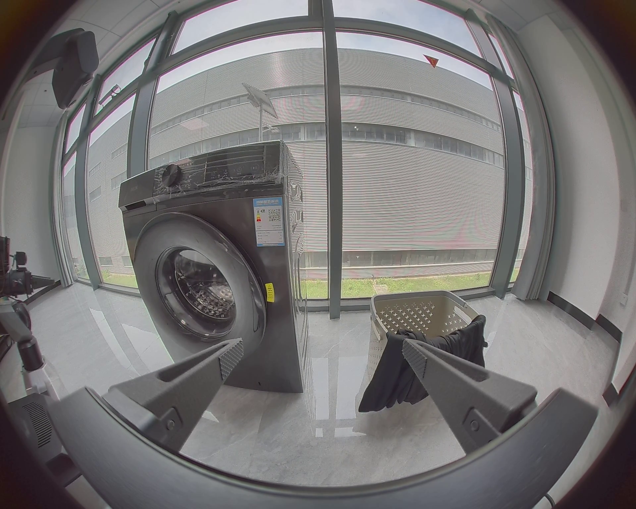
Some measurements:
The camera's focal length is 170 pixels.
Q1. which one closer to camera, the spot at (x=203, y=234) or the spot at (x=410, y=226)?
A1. the spot at (x=203, y=234)

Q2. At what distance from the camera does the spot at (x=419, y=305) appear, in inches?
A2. 25.4 inches

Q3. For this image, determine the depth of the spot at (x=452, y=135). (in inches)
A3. 32.6 inches

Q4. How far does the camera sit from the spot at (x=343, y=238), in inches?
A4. 41.7 inches

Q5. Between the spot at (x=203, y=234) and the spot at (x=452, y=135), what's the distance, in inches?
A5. 57.9 inches

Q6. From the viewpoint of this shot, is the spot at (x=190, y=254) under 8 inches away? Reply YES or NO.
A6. NO

